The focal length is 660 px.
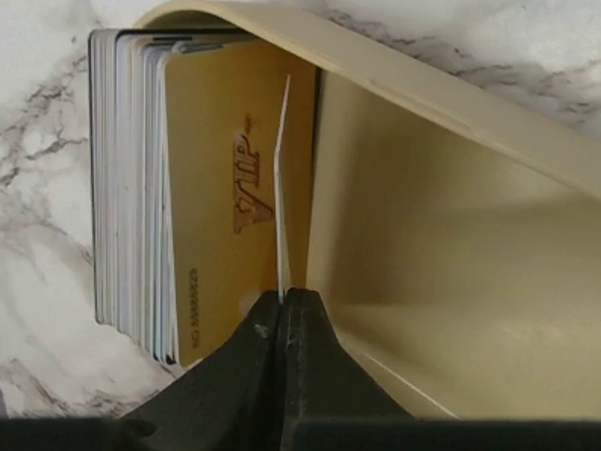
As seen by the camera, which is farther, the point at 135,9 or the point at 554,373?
the point at 135,9

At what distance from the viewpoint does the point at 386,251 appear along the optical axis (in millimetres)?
195

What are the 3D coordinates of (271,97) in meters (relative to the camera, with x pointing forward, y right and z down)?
(0.177, -0.008, -0.034)

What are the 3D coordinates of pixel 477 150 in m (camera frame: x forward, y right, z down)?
(0.171, 0.047, -0.020)

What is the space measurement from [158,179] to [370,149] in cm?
6.2

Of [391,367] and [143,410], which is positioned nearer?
[143,410]

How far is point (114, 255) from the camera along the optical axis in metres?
0.18

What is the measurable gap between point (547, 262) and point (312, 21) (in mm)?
90

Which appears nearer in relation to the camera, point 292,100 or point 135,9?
point 292,100

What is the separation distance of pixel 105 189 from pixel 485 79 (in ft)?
0.34

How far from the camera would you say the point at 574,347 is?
0.558 ft

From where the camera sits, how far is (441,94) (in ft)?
0.49

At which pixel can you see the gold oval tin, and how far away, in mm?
(579,276), 164 mm

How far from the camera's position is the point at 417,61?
173mm

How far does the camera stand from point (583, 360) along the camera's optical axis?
0.17 m

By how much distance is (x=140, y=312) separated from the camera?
0.18m

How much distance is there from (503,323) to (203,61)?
0.11m

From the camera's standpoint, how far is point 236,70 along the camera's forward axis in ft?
0.54
